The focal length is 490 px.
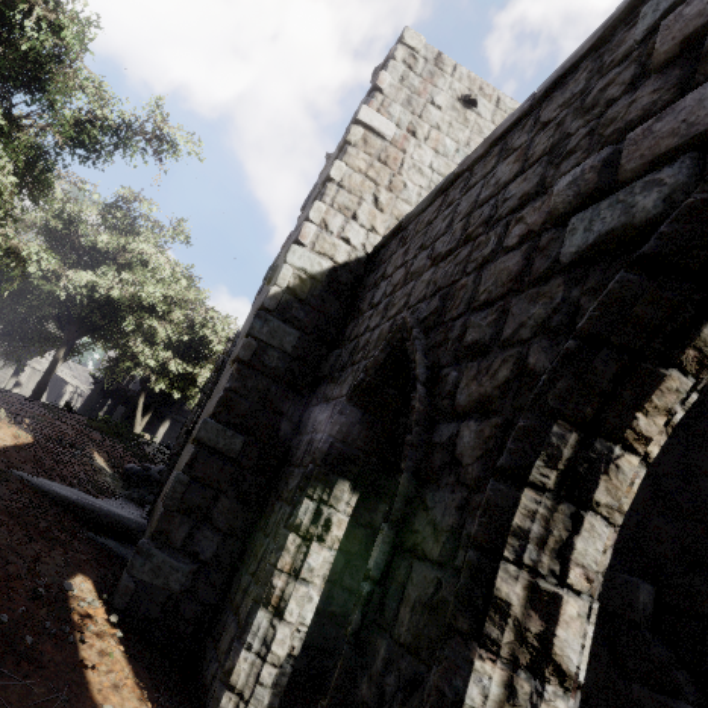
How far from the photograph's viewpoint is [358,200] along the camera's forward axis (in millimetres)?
7835

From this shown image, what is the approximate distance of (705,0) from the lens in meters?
2.67

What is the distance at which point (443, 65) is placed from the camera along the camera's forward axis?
9.07 m

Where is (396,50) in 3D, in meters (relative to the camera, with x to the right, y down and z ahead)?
(0.74, -5.53, 8.75)

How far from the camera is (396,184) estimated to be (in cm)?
816

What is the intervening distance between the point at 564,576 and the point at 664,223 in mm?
1469

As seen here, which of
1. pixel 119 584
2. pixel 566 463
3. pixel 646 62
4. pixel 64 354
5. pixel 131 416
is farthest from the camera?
pixel 131 416

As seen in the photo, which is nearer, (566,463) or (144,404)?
(566,463)

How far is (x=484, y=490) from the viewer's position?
2.46 m

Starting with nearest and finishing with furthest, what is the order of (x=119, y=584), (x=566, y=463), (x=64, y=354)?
1. (x=566, y=463)
2. (x=119, y=584)
3. (x=64, y=354)

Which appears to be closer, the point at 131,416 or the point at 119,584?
the point at 119,584

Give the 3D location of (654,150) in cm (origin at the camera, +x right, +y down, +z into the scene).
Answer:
(142, -98, 245)

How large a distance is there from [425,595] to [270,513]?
141 inches

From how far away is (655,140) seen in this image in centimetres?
248

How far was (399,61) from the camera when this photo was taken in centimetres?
871

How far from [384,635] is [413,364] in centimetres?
192

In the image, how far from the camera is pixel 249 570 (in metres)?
5.39

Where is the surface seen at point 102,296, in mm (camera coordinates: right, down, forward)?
(-8627, -1980, 15711)

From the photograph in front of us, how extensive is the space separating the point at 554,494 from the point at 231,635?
4099mm

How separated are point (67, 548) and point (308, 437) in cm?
353

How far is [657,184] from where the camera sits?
2.33 metres

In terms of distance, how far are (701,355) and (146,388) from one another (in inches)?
1056

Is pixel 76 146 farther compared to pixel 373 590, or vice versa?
pixel 76 146
